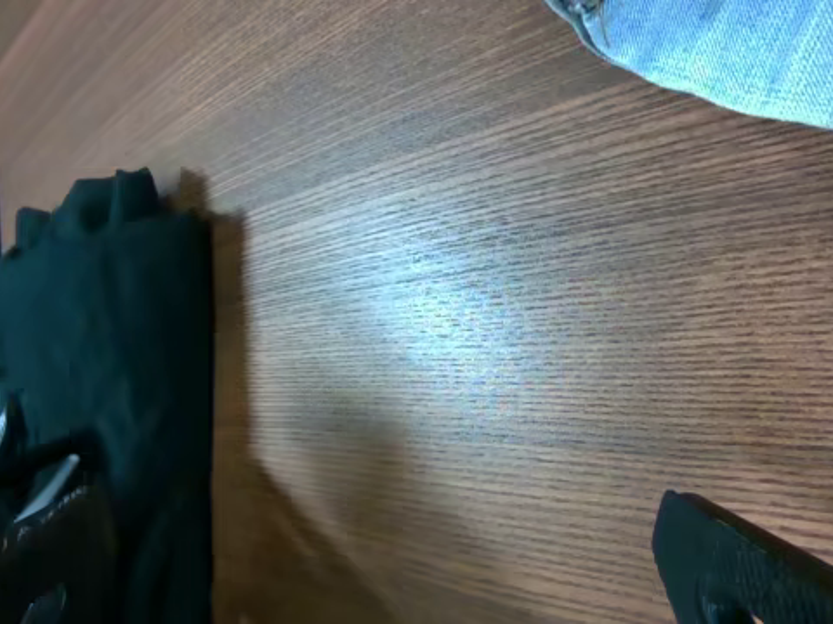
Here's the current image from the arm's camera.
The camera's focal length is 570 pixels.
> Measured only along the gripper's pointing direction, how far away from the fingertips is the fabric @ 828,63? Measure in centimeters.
5.0 centimeters or so.
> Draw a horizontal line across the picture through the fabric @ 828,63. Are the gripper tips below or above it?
In the picture, the gripper tips are below the fabric @ 828,63.
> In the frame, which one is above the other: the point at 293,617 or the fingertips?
The fingertips appear above the point at 293,617 in the frame.
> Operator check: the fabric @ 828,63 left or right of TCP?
Going by the photo, right.
